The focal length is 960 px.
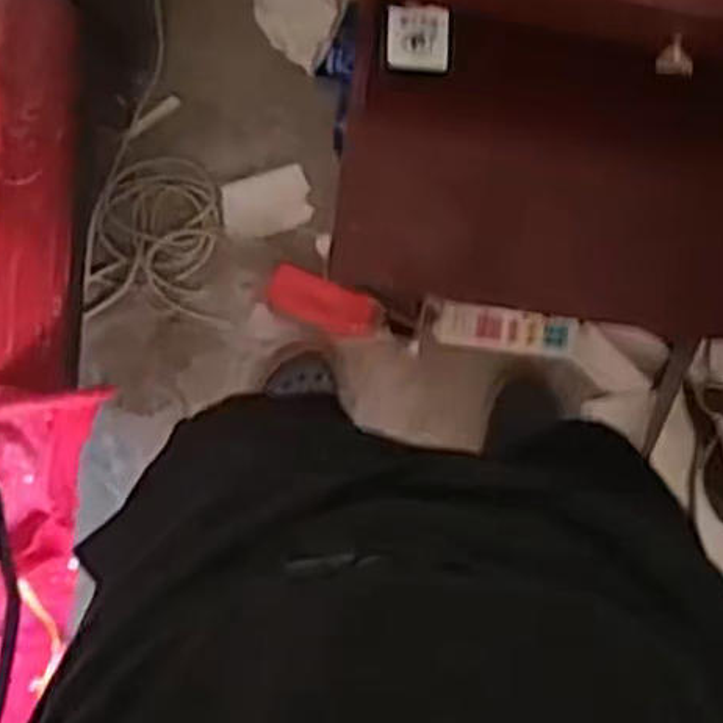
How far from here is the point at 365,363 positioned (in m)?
1.197

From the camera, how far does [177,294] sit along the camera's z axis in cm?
122.8

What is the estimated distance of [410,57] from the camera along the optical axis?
782mm

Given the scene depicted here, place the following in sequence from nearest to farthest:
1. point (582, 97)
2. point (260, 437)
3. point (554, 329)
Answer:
point (260, 437)
point (582, 97)
point (554, 329)

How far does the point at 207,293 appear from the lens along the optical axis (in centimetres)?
123.1

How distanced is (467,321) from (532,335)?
8.5 cm

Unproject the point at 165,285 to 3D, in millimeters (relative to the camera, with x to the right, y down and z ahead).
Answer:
(-229, -93, 1224)

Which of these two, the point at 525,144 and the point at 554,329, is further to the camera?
the point at 554,329

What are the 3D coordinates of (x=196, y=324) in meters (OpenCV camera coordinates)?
(-0.195, -0.046, 1.238)

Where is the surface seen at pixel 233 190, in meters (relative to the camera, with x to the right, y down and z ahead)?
(-0.149, -0.210, 1.217)

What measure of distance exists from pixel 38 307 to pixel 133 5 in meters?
0.416

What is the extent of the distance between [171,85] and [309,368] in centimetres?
38.1

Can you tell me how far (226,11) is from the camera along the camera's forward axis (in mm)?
1195

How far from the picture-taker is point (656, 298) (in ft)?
2.772

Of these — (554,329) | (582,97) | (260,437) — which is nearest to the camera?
(260,437)

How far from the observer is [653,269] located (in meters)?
0.837

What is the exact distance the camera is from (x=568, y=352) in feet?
3.922

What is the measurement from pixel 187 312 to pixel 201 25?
1.130 ft

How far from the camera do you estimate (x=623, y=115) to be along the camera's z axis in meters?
0.799

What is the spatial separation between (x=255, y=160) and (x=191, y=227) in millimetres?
117

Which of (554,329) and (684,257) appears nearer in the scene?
(684,257)

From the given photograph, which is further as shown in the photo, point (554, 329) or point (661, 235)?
point (554, 329)

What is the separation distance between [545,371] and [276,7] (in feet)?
1.810
